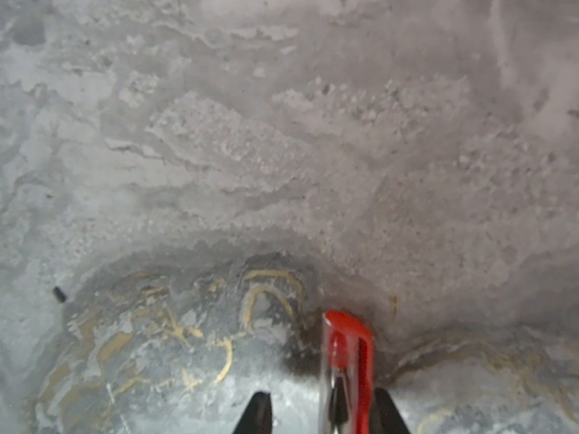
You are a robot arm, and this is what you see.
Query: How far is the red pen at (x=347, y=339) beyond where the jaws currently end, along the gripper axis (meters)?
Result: I'd say 0.012 meters.
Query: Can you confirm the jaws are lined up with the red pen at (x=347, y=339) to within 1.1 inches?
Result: Yes
